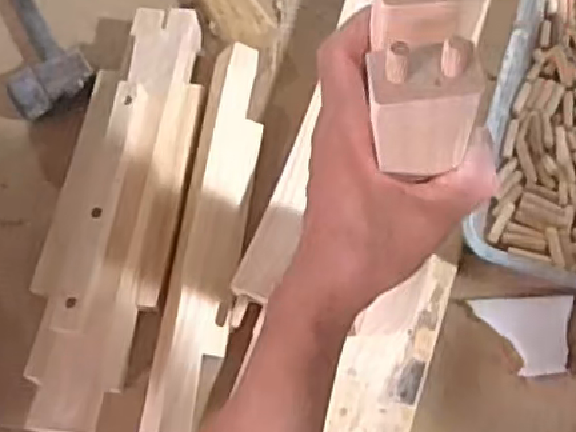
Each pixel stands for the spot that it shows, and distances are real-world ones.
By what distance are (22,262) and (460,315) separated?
410mm

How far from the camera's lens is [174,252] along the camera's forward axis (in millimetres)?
749

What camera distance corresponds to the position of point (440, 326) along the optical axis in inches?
28.24

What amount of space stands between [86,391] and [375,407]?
23.5 cm

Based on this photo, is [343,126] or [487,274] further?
[487,274]

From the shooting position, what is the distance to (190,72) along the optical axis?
82.4 centimetres

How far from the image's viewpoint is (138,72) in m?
0.76

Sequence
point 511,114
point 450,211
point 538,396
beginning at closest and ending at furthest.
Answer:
point 450,211 < point 538,396 < point 511,114

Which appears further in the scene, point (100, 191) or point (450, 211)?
point (100, 191)

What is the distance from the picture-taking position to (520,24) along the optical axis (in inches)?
30.38

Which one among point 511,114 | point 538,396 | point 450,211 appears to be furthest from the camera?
point 511,114

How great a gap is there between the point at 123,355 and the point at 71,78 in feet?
0.92

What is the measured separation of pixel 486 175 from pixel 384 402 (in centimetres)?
33.4

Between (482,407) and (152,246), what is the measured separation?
0.33 m

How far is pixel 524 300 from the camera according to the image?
0.71 m

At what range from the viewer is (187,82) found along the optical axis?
0.80m

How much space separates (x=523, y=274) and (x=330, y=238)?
0.35 m

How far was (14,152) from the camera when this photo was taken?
0.82 metres

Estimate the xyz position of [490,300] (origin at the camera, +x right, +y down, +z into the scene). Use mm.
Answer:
(181, 76, 719)

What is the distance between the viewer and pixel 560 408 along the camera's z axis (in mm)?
683

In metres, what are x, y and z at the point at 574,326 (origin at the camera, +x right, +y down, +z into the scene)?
(0.252, 0.097, 0.705)

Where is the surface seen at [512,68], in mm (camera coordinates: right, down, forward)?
(214, -140, 756)

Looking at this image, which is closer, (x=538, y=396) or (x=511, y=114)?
(x=538, y=396)
